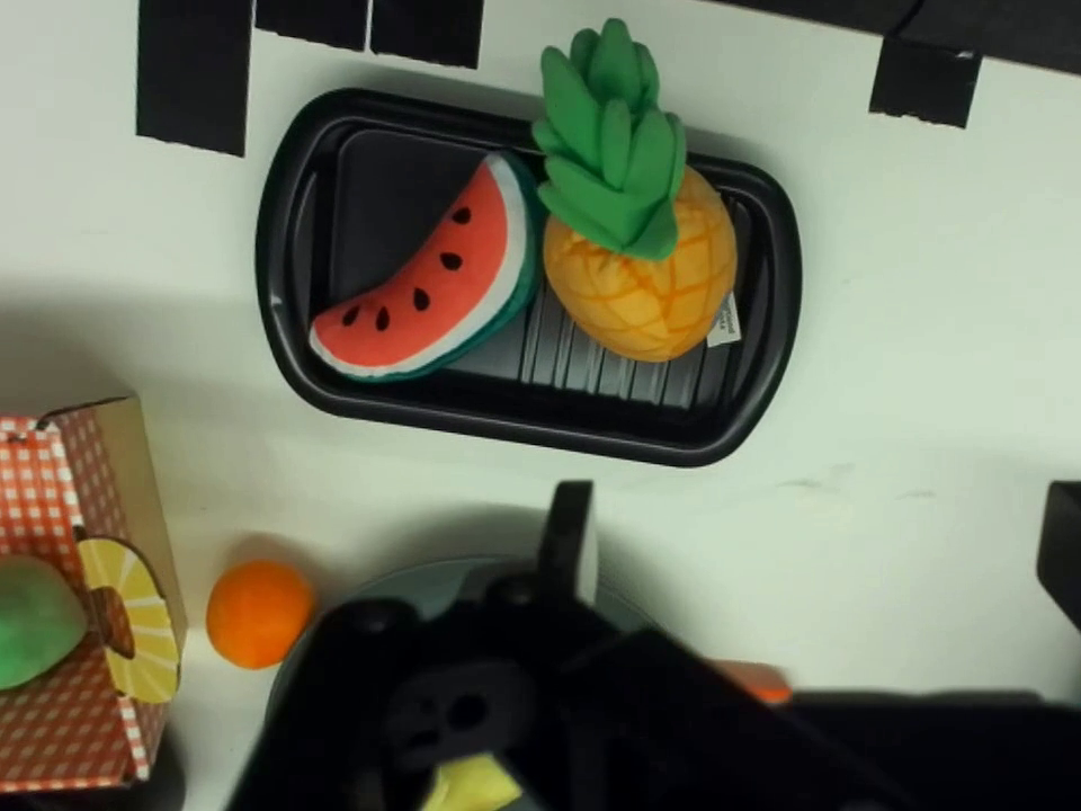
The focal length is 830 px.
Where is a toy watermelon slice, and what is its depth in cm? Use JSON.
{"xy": [401, 330], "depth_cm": 37.5}
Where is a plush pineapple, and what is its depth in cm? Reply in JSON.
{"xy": [641, 249], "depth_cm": 31.0}
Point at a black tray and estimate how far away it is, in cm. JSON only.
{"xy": [381, 153], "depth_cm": 39.7}
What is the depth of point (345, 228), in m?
0.407
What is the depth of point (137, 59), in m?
0.383
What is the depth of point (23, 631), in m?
0.404
